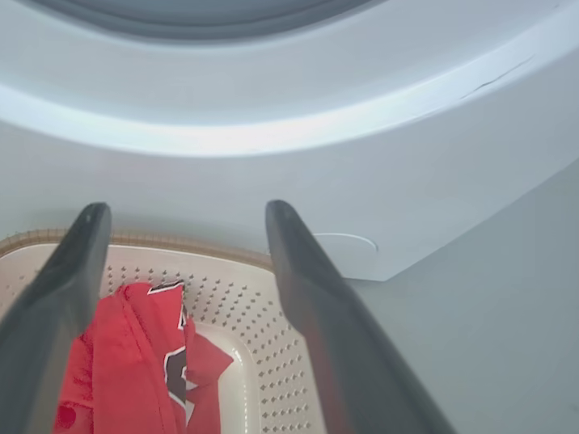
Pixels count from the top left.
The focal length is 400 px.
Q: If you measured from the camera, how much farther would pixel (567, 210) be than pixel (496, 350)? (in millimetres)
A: 175
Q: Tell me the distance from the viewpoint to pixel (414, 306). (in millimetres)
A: 554
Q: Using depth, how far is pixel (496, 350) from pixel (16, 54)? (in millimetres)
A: 605
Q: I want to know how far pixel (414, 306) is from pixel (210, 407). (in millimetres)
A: 296
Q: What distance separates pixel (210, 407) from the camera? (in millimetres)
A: 376
